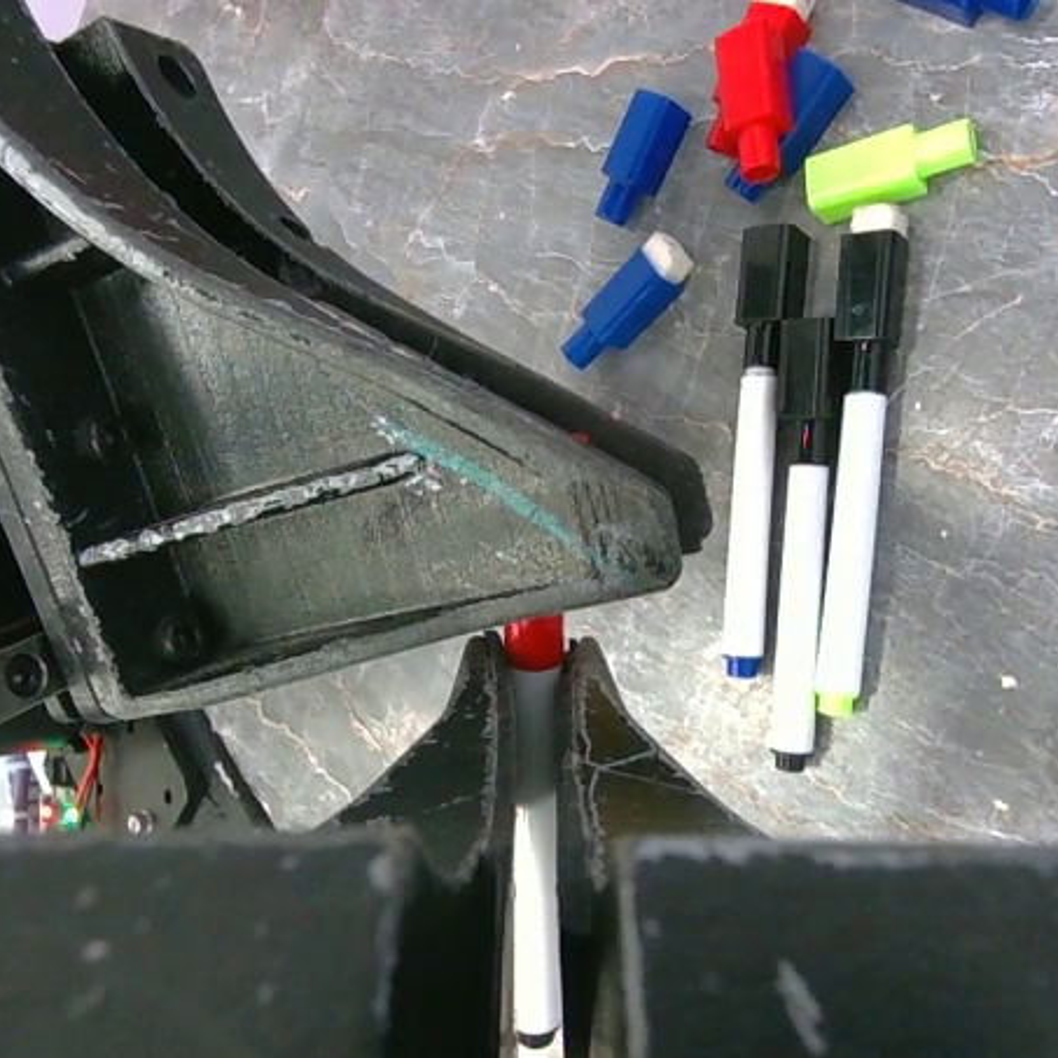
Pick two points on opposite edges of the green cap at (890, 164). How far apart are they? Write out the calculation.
Physical size ≈ 1.4 cm
Endpoints: (882, 134), (901, 199)
Size in pixels = √((901 − 882)² + (199 − 134)²) = 68 px
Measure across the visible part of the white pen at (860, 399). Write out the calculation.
Physical size ≈ 11.2 cm
Endpoints: (832, 716), (878, 206)
Size in pixels = √((878 − 832)² + (716 − 206)²) = 512 px
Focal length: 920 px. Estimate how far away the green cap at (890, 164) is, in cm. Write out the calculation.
Depth = focal length × physical size ÷ size in pixels = 920 × 1.4 ÷ 68 = 18.9 cm
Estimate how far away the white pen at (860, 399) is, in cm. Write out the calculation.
Depth = focal length × physical size ÷ size in pixels = 920 × 11.2 ÷ 512 = 20.1 cm
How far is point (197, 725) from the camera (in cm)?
36.8
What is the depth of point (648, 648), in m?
0.24
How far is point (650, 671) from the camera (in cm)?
24.2
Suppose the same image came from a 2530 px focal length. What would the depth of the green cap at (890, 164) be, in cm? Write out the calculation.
Depth = focal length × physical size ÷ size in pixels = 2530 × 1.4 ÷ 68 = 52.1 cm
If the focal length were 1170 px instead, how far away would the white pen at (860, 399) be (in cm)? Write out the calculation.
Depth = focal length × physical size ÷ size in pixels = 1170 × 11.2 ÷ 512 = 25.6 cm
